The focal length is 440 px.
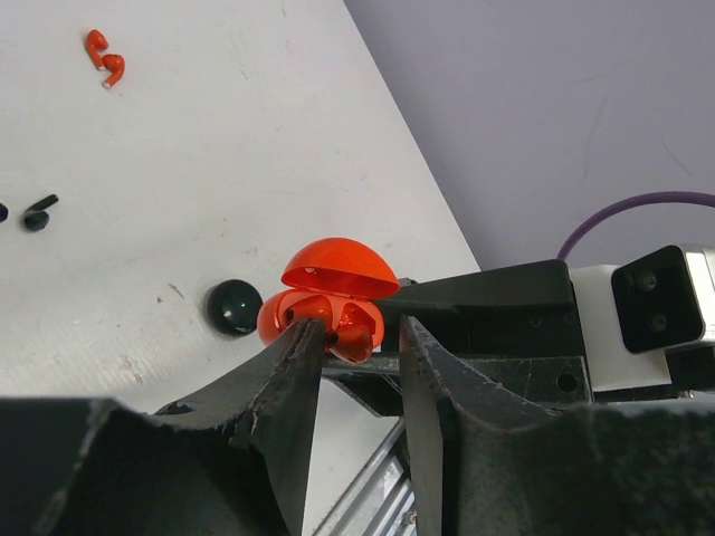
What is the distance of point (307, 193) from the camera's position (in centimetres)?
49.0

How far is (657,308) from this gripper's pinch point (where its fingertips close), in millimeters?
132

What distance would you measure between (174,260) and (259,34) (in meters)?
0.319

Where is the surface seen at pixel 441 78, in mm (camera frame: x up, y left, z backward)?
(306, -132, -688)

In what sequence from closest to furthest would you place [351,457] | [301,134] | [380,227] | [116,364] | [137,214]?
[116,364], [137,214], [351,457], [301,134], [380,227]

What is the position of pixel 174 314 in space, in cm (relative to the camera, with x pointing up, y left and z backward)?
(-3.3, 14.3, -34.0)

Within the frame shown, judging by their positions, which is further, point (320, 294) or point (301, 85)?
point (301, 85)

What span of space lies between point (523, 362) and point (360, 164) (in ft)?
1.431

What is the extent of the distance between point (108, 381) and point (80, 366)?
0.065 ft

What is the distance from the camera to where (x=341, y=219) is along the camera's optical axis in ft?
1.700

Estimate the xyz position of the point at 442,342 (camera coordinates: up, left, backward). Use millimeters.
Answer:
(-35, -43, -221)

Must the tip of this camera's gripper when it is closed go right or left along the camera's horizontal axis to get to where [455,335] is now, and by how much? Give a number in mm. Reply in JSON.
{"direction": "right", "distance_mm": 49}

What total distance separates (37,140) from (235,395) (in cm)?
32.7

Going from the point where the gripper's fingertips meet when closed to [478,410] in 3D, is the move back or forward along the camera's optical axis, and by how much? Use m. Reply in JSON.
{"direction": "back", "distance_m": 0.078}

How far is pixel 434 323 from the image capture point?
21.4 centimetres

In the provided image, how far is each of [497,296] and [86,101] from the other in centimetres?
34.5

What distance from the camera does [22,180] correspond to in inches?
11.55

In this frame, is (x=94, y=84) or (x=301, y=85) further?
(x=301, y=85)

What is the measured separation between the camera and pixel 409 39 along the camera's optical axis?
2.267 ft

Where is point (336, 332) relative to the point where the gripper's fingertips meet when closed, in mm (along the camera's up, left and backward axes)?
(-4, 8, -9)

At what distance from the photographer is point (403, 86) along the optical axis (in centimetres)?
72.4

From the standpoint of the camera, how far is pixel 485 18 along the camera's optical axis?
62.6 centimetres

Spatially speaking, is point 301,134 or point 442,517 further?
point 301,134

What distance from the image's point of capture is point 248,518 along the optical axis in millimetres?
72

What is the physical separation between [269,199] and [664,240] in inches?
21.67

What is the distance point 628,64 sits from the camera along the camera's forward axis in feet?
1.837

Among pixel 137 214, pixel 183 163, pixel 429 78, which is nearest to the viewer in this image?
pixel 137 214
